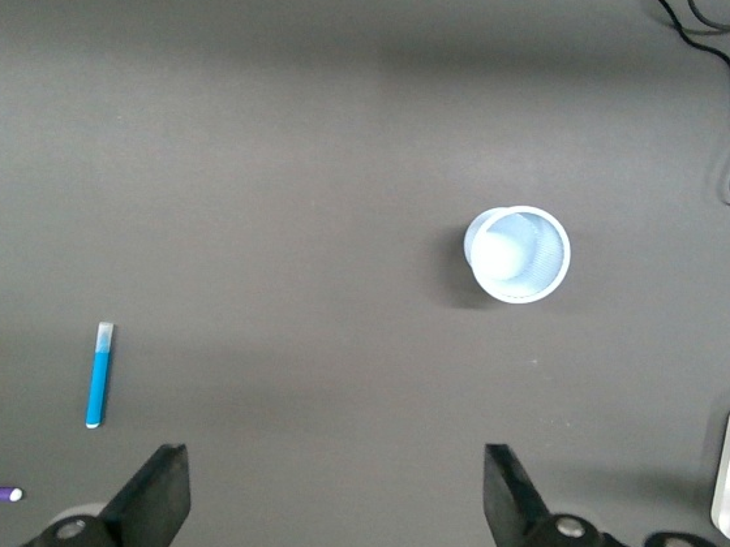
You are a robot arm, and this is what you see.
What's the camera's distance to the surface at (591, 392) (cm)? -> That's 57.9 centimeters.
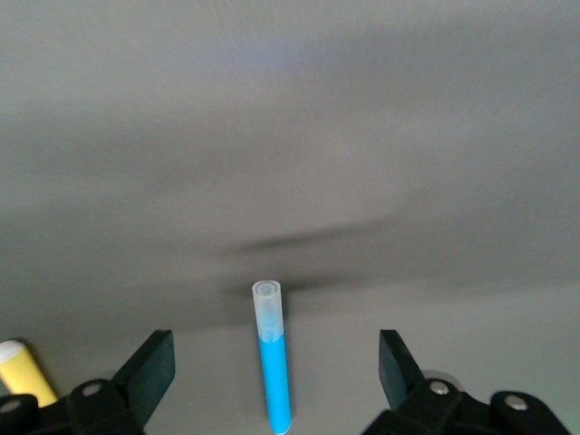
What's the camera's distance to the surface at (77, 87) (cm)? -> That's 14.7 centimeters.
